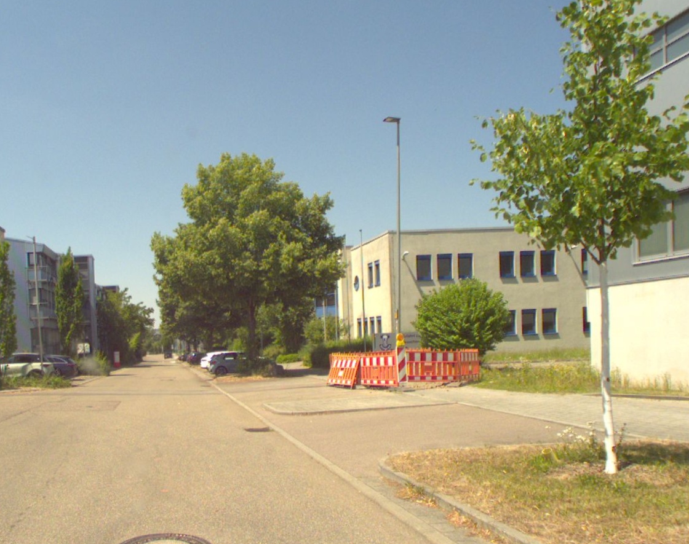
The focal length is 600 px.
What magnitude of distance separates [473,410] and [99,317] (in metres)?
62.4

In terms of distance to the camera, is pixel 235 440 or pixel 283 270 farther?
pixel 283 270

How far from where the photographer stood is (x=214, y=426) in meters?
12.0

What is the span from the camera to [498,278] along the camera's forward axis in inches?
1528

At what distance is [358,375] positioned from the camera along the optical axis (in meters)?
20.3

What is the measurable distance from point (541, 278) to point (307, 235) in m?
15.0

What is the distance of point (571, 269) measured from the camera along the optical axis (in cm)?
4016

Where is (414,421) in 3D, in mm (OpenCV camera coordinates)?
(1225, 2853, 11892)

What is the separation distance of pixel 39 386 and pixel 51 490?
2067 centimetres

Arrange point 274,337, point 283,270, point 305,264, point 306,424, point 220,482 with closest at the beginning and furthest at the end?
point 220,482
point 306,424
point 283,270
point 305,264
point 274,337

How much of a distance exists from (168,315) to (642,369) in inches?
1838

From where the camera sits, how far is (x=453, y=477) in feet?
21.5

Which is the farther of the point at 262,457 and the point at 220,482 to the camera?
the point at 262,457

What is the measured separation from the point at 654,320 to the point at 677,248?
2105mm

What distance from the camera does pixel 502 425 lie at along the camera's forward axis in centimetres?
1114

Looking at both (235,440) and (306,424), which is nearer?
(235,440)

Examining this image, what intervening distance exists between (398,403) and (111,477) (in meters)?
9.15

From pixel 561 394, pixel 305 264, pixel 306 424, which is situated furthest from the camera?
pixel 305 264

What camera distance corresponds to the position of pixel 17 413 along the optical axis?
551 inches

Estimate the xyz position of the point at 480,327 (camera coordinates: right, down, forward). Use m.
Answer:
(4.74, 2.17, 24.36)

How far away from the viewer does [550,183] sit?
271 inches

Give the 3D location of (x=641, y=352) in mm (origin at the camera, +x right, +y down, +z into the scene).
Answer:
(8599, 2586, 21018)

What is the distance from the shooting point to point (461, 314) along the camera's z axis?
24.4 metres
